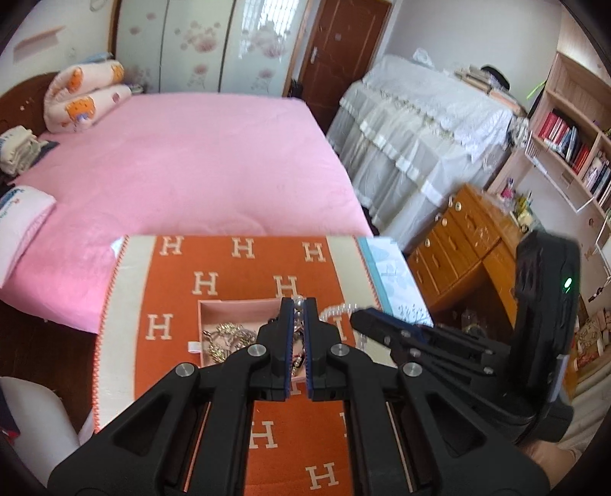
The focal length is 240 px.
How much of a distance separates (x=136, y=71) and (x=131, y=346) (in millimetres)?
2881

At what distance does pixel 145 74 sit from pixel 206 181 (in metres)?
2.300

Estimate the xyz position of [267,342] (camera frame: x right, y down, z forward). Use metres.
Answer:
(-0.013, 0.040, 0.086)

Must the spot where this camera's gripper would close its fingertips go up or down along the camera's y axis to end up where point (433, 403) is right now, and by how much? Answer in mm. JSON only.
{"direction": "down", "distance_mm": 19}

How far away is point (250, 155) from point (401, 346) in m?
0.997

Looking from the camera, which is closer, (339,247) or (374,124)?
(339,247)

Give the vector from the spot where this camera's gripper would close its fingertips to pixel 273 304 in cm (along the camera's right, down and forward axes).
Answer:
(-4.1, 6.7, 23.5)

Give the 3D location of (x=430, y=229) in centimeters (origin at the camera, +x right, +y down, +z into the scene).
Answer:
(81.4, -7.0, 131.1)

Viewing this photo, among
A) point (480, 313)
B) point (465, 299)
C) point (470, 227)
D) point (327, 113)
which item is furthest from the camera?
point (327, 113)

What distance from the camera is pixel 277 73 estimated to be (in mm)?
2122

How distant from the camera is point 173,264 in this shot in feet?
1.333

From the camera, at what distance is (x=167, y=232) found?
603 millimetres

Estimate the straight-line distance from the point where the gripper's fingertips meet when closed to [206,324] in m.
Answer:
0.279

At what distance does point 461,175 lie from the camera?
3.484 ft

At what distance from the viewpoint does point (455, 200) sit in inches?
40.71

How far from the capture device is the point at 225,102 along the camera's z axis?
4.695 ft

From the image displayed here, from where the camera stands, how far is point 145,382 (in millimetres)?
252

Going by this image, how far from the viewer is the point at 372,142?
1.583 meters

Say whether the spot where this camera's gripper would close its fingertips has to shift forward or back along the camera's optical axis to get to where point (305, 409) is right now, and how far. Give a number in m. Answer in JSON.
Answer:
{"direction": "forward", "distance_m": 0.162}

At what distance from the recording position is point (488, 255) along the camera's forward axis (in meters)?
0.831

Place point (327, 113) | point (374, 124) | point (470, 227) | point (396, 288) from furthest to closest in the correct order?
point (327, 113) → point (374, 124) → point (470, 227) → point (396, 288)

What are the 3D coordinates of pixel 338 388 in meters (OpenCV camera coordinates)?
(0.013, 0.050, 0.067)

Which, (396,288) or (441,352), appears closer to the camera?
(441,352)

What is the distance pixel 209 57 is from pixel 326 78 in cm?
170.8

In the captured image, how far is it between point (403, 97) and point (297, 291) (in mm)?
1707

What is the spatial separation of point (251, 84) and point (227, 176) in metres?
2.012

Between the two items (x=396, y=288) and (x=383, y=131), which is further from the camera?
(x=383, y=131)
